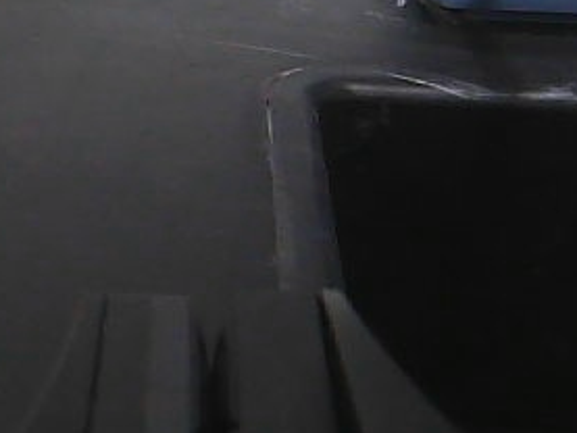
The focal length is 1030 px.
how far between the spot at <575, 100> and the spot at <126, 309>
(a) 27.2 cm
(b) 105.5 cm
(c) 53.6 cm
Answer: c
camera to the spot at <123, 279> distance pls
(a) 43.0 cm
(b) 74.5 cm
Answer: a
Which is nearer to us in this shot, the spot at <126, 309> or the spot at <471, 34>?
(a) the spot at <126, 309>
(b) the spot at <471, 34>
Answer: a
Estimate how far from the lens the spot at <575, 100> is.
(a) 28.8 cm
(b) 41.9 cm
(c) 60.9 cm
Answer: c
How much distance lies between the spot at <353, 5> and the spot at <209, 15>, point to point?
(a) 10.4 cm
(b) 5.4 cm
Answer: a
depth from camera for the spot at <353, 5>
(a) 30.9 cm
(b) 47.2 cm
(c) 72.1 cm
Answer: c
